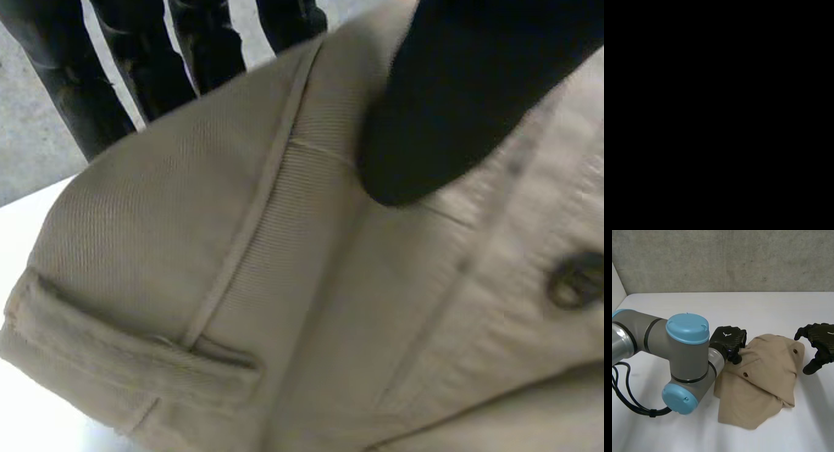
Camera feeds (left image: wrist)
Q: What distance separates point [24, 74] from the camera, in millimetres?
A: 545 mm.
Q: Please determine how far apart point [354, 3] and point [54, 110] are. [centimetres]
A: 58.2 cm.
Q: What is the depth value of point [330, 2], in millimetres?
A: 852 mm.
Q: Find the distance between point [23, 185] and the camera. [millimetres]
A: 567 mm.
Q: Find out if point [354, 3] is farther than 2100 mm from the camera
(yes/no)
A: No.
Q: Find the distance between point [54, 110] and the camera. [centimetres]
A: 57.5 cm.
